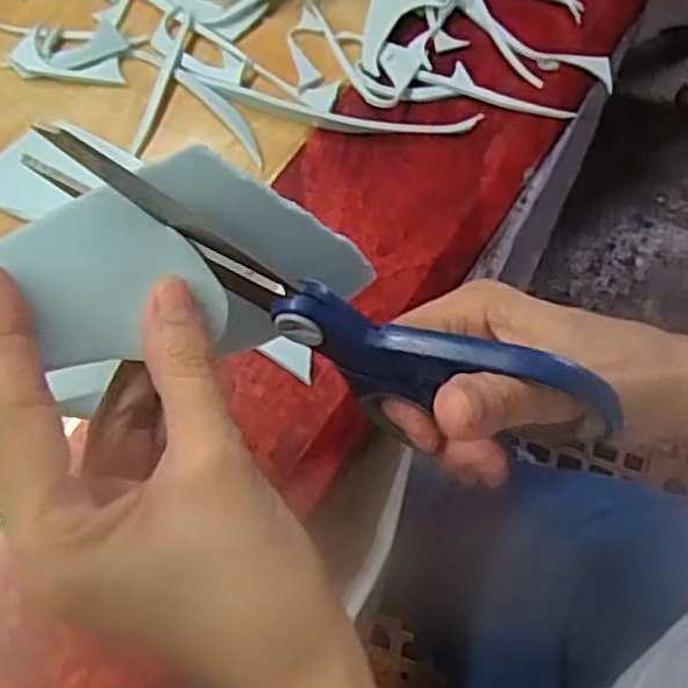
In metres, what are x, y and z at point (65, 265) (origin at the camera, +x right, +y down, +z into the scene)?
(-0.079, -0.022, 0.227)

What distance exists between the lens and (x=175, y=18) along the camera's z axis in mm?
426

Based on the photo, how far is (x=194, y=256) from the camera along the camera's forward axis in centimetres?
23.9

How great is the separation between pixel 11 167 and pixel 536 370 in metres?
0.279

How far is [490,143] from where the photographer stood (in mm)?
402

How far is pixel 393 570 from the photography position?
459 mm

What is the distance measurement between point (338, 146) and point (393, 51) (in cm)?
6.0

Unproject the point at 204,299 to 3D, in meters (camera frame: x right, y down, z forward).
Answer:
(-0.042, -0.013, 0.239)

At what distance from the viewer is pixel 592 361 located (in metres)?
0.257

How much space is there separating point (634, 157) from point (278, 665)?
1.310 m

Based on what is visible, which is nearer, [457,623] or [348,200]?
[348,200]

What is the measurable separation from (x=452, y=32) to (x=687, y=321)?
0.937 m

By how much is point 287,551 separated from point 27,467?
67mm

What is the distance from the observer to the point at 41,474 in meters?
0.195

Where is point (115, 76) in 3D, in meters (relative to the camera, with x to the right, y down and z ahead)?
(-0.119, -0.139, 0.415)

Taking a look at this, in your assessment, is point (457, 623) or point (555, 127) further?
point (457, 623)

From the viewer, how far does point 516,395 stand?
0.228 m

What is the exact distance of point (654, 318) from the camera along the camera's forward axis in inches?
48.86

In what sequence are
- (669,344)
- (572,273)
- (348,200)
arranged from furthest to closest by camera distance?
(572,273), (348,200), (669,344)

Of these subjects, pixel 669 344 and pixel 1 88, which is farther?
pixel 1 88

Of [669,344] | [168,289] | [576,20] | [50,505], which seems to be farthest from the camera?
[576,20]

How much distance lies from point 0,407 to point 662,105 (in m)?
1.435

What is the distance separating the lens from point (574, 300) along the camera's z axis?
1233 millimetres
